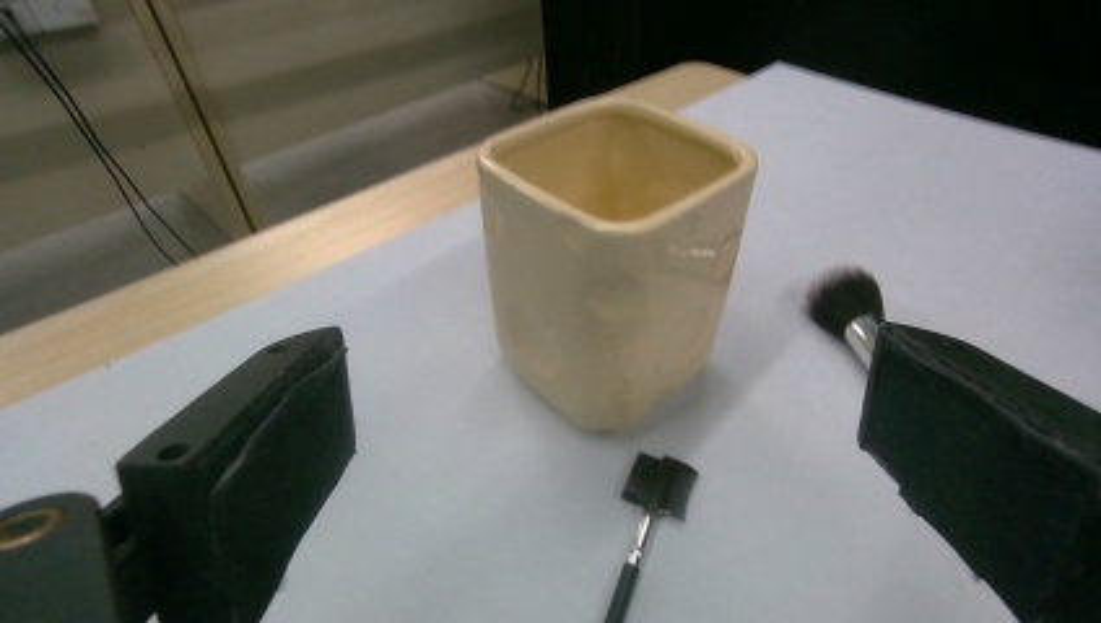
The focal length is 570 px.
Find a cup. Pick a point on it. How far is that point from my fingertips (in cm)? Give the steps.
Where the fingertips would meet: at (599, 349), depth ~ 11.4 cm
Cup: at (616, 260), depth ~ 17.2 cm
Ahead = object depth - fingertip depth = 17.2 - 11.4 = 5.8 cm
Right of the fingertips ~ 1.0 cm
Down from the fingertips ~ -2.3 cm
Straight-line distance = sqrt(ahead**2 + right**2 + down**2) = sqrt(5.8**2 + 1.0**2 + (-2.3)**2) = 6.3 cm
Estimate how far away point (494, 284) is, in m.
0.228
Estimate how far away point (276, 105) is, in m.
1.308
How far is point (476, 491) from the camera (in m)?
0.223
